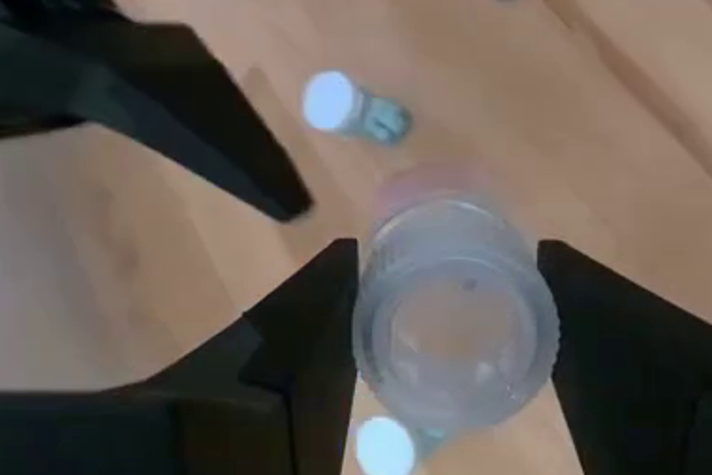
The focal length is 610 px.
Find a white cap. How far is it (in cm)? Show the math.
Pixel: (384, 440)
Endpoints: (357, 451), (416, 451)
Apparent span = 416 - 357 = 59 px
Actual span ≈ 2.4 cm
Depth = focal length × actual span / apparent span = 610 × 2.4 / 59 = 24.8 cm
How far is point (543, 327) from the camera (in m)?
0.09
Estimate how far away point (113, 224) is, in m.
0.40
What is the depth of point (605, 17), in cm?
27.4
